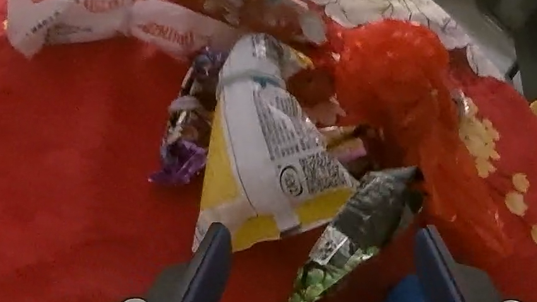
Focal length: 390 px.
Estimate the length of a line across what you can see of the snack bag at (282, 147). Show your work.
Actual size ≈ 5.0 cm
Opposite edges: (211, 137), (330, 155)
Size in the image = √((330 - 211)² + (155 - 137)²) = 120 px
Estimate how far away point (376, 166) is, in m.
0.197
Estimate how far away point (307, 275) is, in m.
0.117
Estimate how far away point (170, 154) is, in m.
0.168
